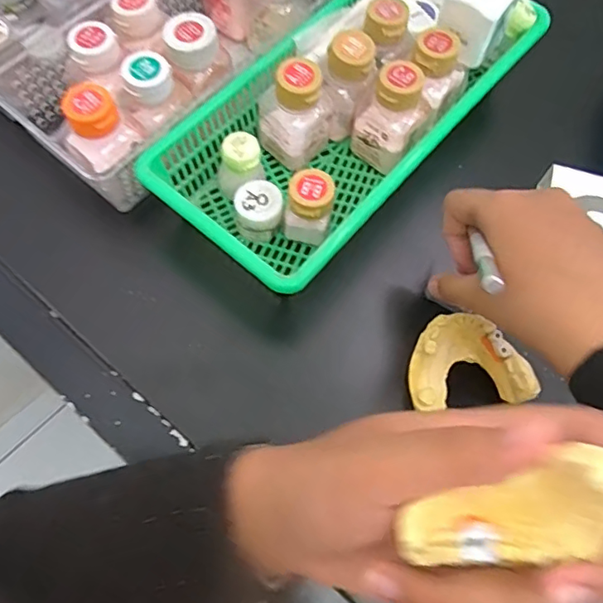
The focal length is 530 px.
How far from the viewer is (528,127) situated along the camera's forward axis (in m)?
0.574

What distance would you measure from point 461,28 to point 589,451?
31.1 cm

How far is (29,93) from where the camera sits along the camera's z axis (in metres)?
0.360

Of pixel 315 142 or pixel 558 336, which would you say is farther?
pixel 315 142

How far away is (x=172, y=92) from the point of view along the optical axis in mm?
346

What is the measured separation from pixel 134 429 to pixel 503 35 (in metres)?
0.366

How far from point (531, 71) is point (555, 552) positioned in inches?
21.49

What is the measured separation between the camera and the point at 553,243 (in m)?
0.236

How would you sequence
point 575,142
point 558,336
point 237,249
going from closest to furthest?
point 558,336 → point 237,249 → point 575,142

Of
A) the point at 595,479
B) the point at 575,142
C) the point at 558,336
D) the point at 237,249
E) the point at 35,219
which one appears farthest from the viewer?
the point at 575,142

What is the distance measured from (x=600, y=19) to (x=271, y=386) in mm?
489

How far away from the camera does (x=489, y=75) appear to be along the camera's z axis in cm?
36.2

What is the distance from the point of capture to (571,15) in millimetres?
529

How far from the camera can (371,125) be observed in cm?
36.1

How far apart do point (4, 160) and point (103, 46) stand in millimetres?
213

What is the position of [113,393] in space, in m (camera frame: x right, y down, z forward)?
(-0.114, 0.056, 0.324)

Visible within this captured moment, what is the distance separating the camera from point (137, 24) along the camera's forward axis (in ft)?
1.176

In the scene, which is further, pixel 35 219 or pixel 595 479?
pixel 35 219

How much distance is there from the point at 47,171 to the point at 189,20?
0.240m

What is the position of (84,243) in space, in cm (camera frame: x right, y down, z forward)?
(-21.8, -5.8, 53.6)

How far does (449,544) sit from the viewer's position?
15.2cm

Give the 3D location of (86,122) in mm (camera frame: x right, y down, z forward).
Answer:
(-126, -105, 313)
